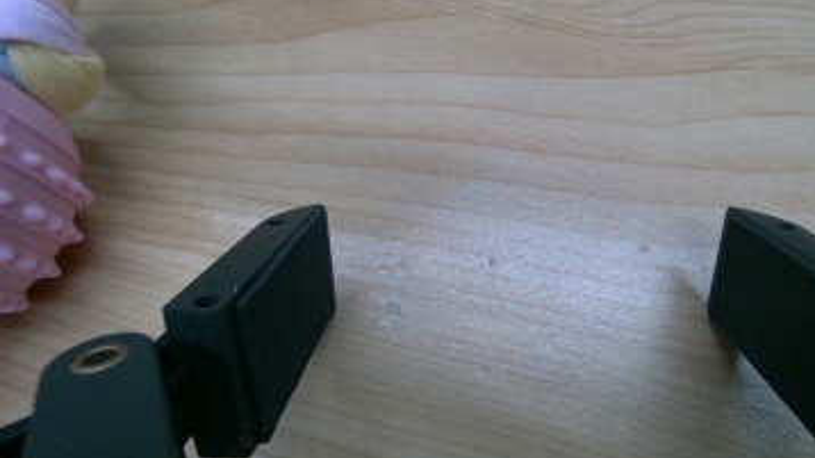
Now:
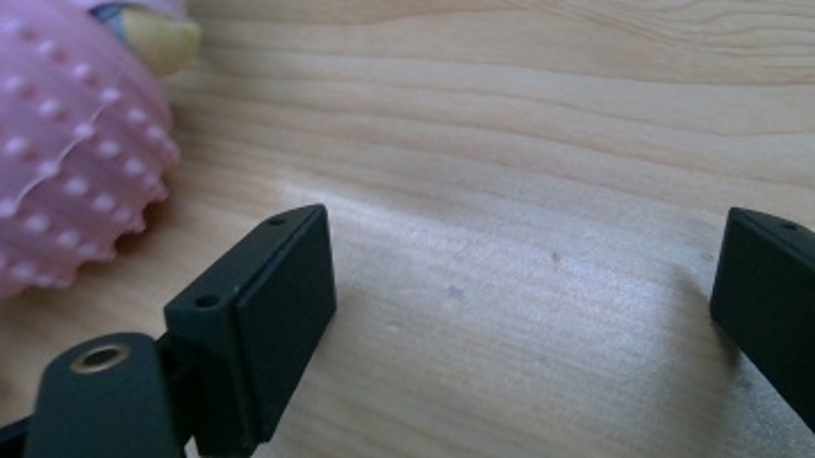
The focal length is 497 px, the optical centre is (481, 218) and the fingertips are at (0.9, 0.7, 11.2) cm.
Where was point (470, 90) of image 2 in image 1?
[399, 100]
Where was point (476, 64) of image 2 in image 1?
[404, 74]
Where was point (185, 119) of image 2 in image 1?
[103, 154]
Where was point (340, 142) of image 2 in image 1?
[269, 164]
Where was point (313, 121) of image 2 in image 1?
[239, 146]
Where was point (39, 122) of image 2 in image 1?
out of view
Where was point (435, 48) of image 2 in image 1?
[362, 61]
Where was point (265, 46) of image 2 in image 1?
[186, 71]
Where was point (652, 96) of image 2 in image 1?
[581, 93]
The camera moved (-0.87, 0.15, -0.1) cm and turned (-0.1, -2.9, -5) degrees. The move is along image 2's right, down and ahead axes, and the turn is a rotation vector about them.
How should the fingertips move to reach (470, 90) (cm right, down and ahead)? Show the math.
In image 1: (399, 100)
Lens distortion: small
Corrected for the turn = (399, 100) rotated by (0.1, 2.9, 5) degrees = (435, 94)
Parallax in x = 435 − 470 = -35 px
Pixels from centre = 435 − 481 = -46 px
Depth = (focal length × move right − pixels from centre × move ahead) / parallax = (497 × (-0.87) − (-46) × (-0.1)) / (-35) = (-432.39 − 4.6) / (-35) = -436.99 / (-35) = 12.5 cm
Right of the camera = (x − centre x) × depth / focal length = (470 − 481) × 12.5 / 497 = -0.3 cm
Down from the camera = (y − centre y) × depth / focal length = (90 − 218) × 12.5 / 497 = -3.2 cm
Offset = (right, down, depth) − fingertips = (-0.3, -3.2, 12.5) − (0.9, 0.7, 11.2) = (-1.2, -3.9, 1.3) cm
Is that point where the fingertips would close? no
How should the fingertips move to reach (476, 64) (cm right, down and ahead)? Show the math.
In image 1: (404, 74)
Lens distortion: small
Corrected for the turn = (404, 74) rotated by (0.1, 2.9, 5) degrees = (442, 69)
Parallax in x = 442 − 476 = -34 px
Pixels from centre = 442 − 481 = -39 px
Depth = (focal length × move right − pixels from centre × move ahead) / parallax = (497 × (-0.87) − (-39) × (-0.1)) / (-34) = (-432.39 − 3.9) / (-34) = -436.29 / (-34) = 12.8 cm
Right of the camera = (x − centre x) × depth / focal length = (476 − 481) × 12.8 / 497 = -0.1 cm
Down from the camera = (y − centre y) × depth / focal length = (64 − 218) × 12.8 / 497 = -4.0 cm
Offset = (right, down, depth) − fingertips = (-0.1, -4.0, 12.8) − (0.9, 0.7, 11.2) = (-1.0, -4.7, 1.6) cm
Is that point where the fingertips would close? no
